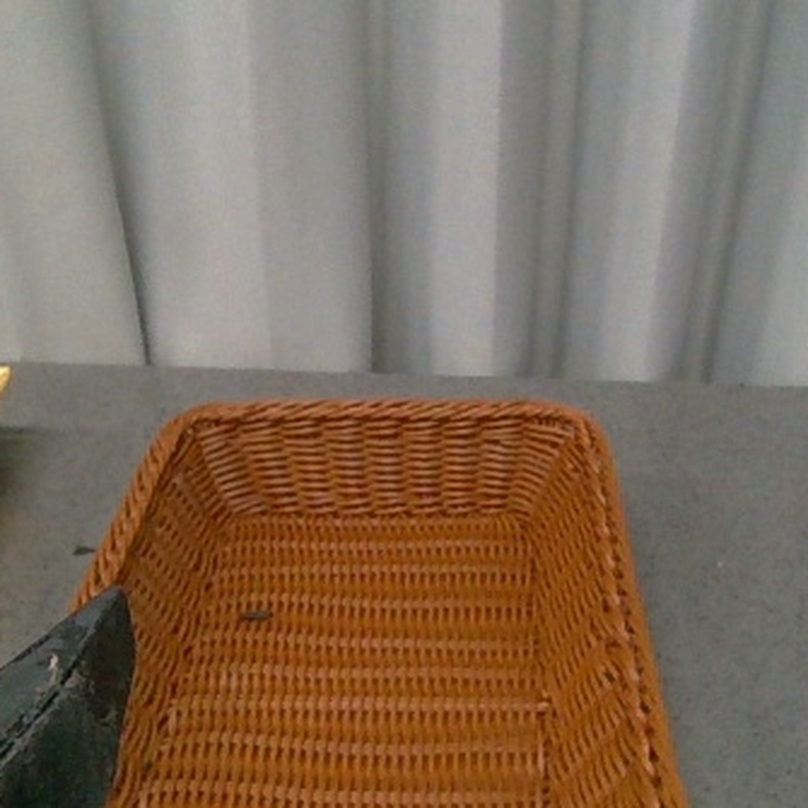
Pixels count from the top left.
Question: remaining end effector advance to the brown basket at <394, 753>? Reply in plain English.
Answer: Measured along the approach axis, the fingertips are short of the brown basket at <394, 753> by 20.1 cm.

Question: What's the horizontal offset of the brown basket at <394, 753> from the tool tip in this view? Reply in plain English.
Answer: The side offset from the fingertips to the brown basket at <394, 753> works out to 2.4 cm left.

